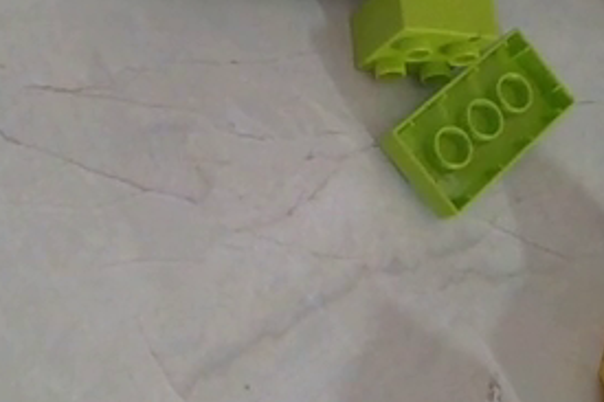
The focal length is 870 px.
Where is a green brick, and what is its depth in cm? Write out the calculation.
Pixel: (493, 110)
Opposite edges: (447, 87), (512, 164)
Size in pixels = √((512 − 447)² + (164 − 87)²) = 101 px
Real size ≈ 3.1 cm
Distance = focal length × real size / size in pixels = 870 × 3.1 / 101 = 26.7 cm
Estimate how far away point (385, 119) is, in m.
0.27
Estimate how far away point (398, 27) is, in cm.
24.6
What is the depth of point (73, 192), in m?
0.23
